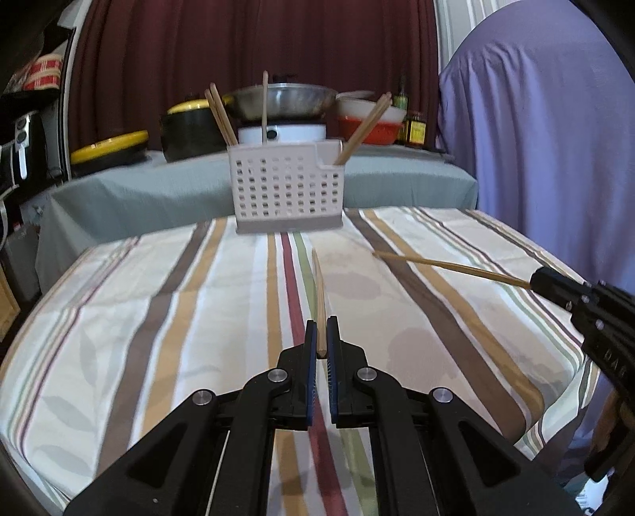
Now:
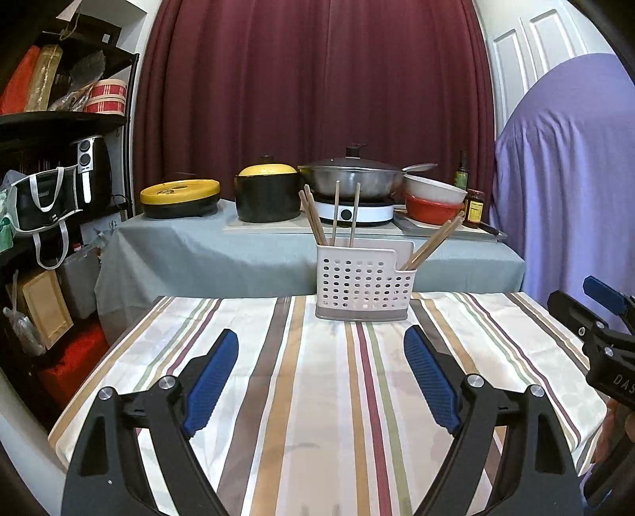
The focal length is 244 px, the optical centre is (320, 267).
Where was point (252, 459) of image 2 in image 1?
[139, 393]
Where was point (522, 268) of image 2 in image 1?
[475, 187]
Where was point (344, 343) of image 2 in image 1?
[264, 252]
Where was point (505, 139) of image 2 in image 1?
[449, 71]
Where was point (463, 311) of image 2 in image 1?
[411, 220]
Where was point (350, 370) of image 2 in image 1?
[268, 275]
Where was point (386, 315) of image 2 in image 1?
[317, 223]
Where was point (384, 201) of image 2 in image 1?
[314, 121]
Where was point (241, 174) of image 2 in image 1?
[165, 113]
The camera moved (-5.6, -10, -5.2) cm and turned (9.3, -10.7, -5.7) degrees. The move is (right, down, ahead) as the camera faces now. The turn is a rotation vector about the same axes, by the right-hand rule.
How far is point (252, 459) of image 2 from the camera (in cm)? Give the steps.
Same point in image 1: (139, 393)
Lens distortion: too large to triangulate
Depth: about 19.7 cm
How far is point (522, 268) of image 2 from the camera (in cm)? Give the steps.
Same point in image 1: (475, 187)
Lens distortion: too large to triangulate
Depth: about 59.0 cm
